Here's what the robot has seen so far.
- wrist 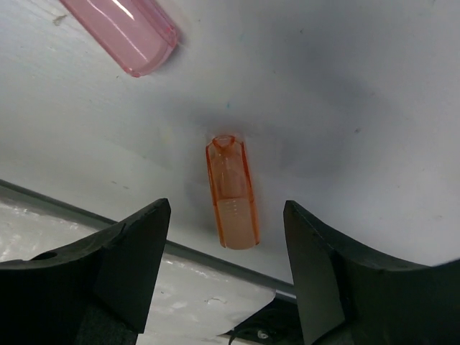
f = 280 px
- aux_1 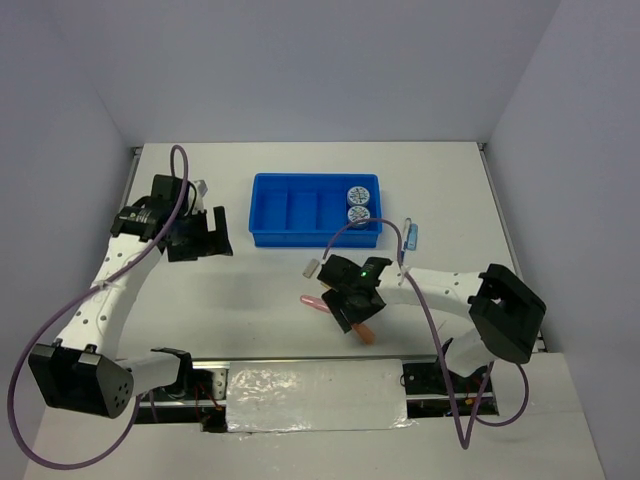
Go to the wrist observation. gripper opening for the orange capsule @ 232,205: 24 mm.
